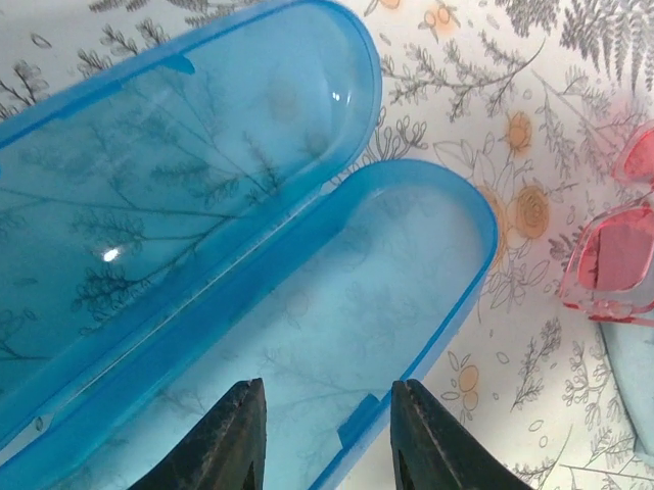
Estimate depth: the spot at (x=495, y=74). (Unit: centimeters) Approximately 20.5 cm.
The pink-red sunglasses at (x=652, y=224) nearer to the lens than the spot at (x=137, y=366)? no
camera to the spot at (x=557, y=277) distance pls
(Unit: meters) 0.231 m from the camera.
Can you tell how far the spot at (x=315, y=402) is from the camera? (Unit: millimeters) Approximately 153 mm.
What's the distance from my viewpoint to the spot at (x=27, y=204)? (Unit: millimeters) 108 mm, roughly.
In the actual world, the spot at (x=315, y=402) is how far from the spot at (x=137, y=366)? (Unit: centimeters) roughly 6.1 cm
